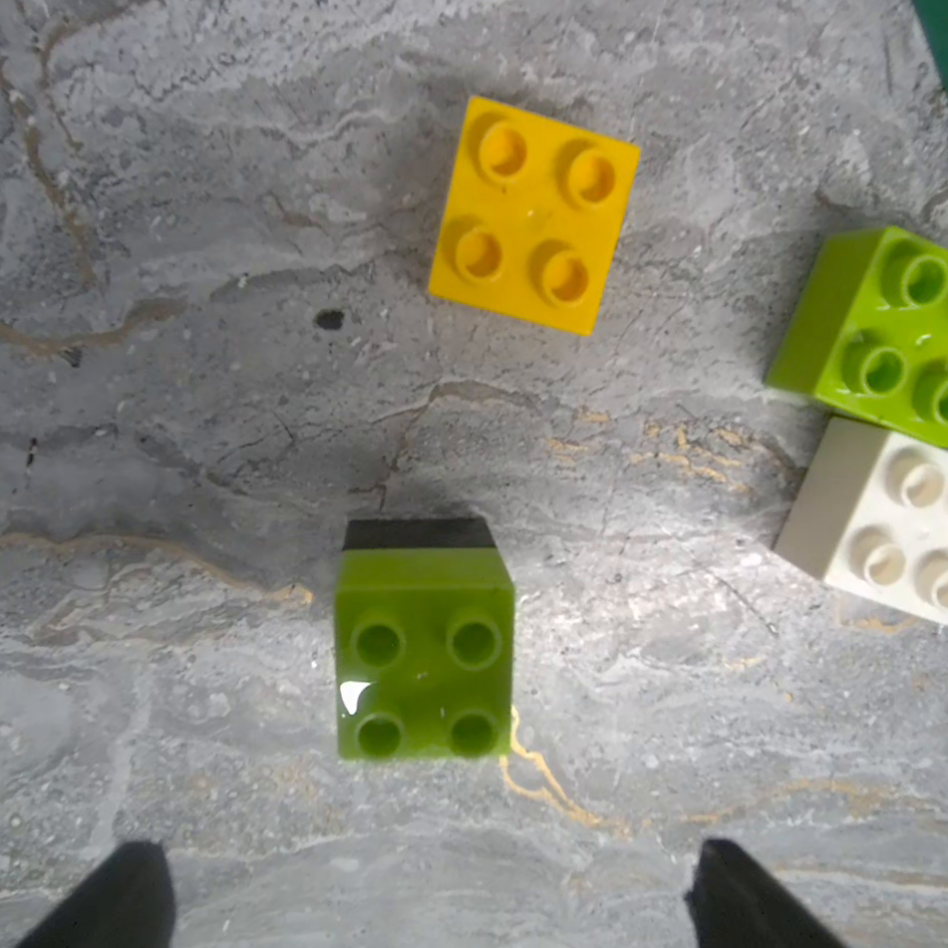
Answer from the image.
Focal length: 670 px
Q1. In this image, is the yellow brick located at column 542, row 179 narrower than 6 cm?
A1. Yes

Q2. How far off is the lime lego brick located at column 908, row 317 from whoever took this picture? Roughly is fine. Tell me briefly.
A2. The camera is 13 cm from the lime lego brick located at column 908, row 317.

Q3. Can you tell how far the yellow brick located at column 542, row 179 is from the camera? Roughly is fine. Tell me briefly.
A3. Estimated at 12 cm.

